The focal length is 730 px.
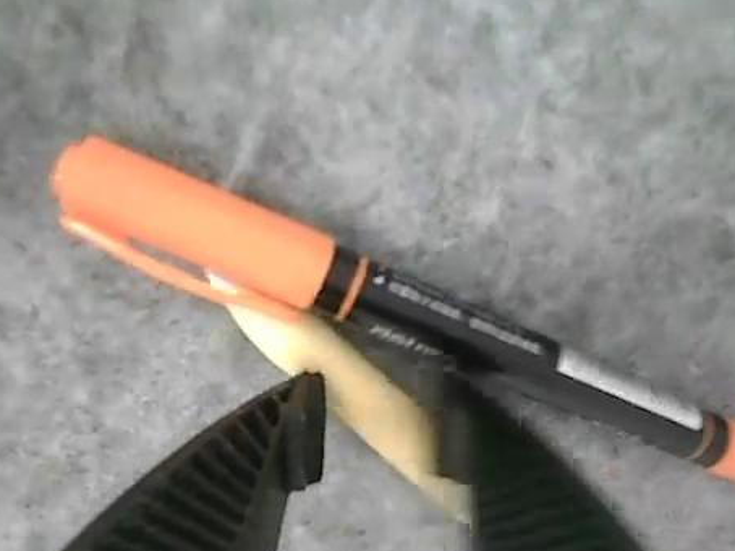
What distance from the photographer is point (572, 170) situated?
0.375ft

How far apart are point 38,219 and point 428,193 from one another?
0.062 m

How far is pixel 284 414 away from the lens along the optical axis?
112mm

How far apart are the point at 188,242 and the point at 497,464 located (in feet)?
0.179

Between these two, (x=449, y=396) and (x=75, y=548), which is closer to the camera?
(x=75, y=548)

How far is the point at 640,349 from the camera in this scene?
0.126 metres

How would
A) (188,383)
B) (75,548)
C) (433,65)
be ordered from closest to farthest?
(75,548) → (433,65) → (188,383)

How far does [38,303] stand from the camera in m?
0.123

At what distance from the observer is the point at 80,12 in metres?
0.106

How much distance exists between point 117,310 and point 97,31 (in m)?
0.044

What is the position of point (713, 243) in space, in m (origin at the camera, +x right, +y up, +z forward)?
(0.057, 0.005, 0.119)

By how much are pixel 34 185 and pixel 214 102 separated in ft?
0.103

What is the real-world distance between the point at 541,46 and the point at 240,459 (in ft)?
0.243

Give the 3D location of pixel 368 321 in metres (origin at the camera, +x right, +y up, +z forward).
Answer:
(0.000, -0.007, 0.113)

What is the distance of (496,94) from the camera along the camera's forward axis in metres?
0.110

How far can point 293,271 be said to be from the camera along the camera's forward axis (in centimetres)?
10.7

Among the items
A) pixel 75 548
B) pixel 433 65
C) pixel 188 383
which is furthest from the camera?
pixel 188 383

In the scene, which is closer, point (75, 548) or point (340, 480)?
point (75, 548)

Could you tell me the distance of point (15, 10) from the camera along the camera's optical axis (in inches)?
4.18

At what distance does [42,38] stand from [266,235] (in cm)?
4.3

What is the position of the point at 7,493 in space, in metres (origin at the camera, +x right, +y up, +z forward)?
(-0.067, -0.040, 0.137)

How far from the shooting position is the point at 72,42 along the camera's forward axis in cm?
10.8
